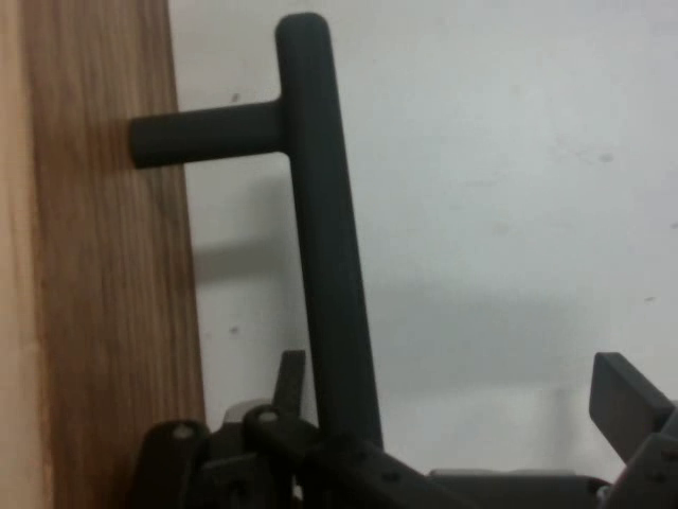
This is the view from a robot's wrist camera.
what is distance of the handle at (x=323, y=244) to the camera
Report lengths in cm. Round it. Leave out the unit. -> 15
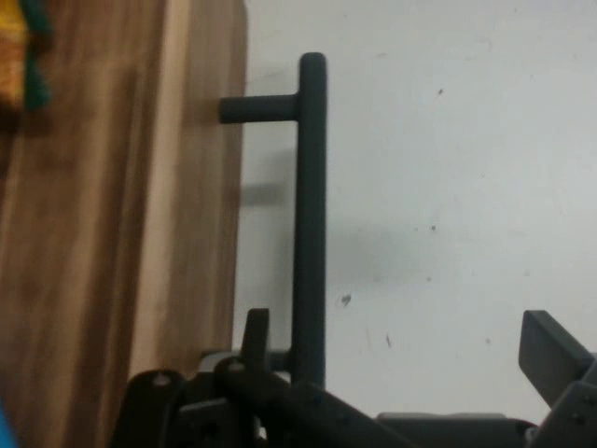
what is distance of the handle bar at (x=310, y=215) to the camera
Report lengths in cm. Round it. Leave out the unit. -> 25
